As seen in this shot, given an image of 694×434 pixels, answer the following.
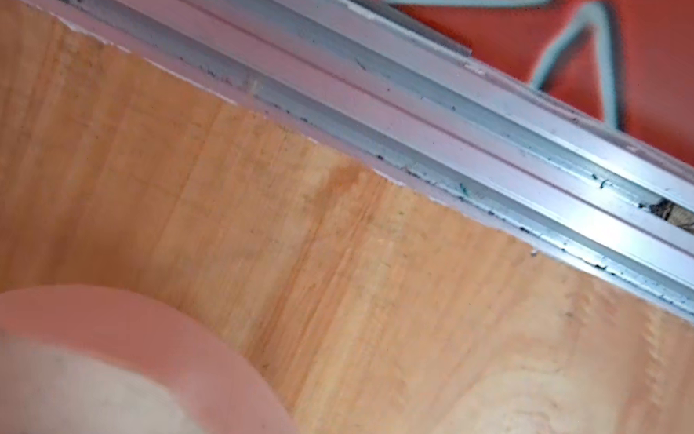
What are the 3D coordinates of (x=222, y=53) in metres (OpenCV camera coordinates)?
(-0.047, -0.054, 0.196)

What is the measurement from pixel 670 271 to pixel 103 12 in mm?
217

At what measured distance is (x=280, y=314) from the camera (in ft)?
0.51

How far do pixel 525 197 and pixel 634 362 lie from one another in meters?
0.06

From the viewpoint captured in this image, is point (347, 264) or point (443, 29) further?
point (443, 29)

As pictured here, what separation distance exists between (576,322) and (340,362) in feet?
0.24

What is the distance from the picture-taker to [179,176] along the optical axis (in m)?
0.16

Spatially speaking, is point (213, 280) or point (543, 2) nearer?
point (213, 280)

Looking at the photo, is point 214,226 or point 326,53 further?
point 326,53

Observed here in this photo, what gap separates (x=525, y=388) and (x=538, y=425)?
0.037 ft

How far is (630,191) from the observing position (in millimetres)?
232

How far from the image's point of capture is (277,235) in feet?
0.52

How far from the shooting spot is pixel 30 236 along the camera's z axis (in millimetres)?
147

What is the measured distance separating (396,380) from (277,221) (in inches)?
2.26

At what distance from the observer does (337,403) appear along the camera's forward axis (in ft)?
0.51

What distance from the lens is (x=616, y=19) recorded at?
0.18 meters

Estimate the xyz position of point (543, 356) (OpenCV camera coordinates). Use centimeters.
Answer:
(5.9, 4.1, 16.7)

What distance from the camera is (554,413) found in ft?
0.54

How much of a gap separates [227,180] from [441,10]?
10.7cm

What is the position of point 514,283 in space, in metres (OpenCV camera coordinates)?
(0.050, 0.020, 0.170)

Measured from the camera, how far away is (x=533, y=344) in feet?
0.55
